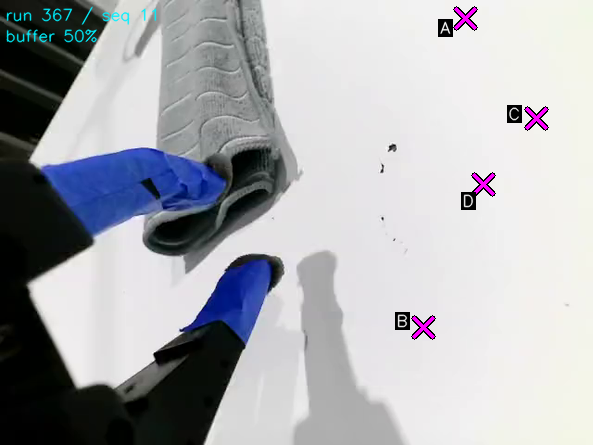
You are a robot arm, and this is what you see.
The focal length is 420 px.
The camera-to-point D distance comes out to 12 centimeters.
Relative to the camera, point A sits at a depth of 14 centimeters.
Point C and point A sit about 5 centimeters from each other.
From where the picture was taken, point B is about 12 centimeters away.
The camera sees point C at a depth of 12 centimeters.
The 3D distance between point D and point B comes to 4 centimeters.
